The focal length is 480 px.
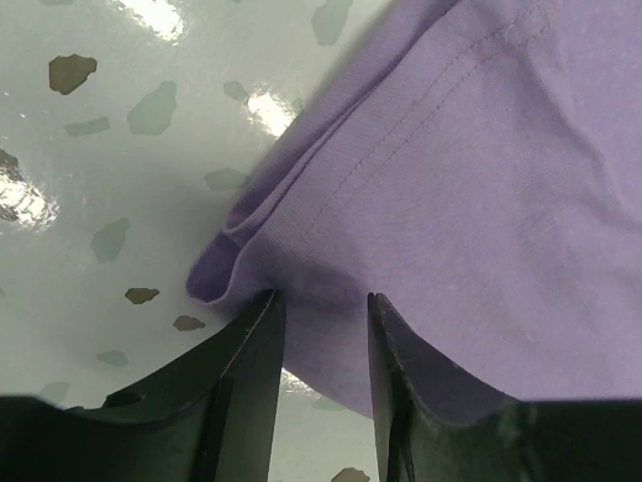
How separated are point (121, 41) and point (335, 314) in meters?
0.103

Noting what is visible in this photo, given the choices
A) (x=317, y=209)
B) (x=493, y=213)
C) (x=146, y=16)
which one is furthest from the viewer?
(x=493, y=213)

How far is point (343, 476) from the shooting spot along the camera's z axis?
182 mm

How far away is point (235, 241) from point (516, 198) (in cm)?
9.9

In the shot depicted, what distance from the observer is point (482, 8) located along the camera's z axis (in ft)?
0.442

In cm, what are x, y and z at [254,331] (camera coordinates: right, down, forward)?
(-1.5, 2.0, 10.9)

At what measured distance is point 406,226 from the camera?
0.161 meters

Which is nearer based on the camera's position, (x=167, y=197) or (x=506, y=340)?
(x=167, y=197)

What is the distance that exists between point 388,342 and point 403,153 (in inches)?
2.84

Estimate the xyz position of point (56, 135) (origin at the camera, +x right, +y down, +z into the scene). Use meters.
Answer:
(-0.068, -0.027, 0.127)

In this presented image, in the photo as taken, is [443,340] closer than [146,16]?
No

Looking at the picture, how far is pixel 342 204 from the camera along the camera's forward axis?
0.151 m

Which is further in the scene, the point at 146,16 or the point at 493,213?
the point at 493,213

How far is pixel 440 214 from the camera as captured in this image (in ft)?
0.537

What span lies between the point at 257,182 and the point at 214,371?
0.070m

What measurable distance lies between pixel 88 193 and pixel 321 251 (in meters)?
0.068

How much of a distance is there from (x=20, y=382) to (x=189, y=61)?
101 millimetres

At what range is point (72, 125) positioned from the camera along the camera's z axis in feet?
0.419

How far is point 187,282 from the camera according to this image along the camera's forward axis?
146mm

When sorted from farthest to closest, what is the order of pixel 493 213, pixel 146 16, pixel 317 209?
pixel 493 213 → pixel 317 209 → pixel 146 16

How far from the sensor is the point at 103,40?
12.4 centimetres

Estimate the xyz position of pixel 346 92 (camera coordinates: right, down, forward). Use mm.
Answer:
(8, -45, 145)

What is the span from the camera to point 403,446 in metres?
0.063
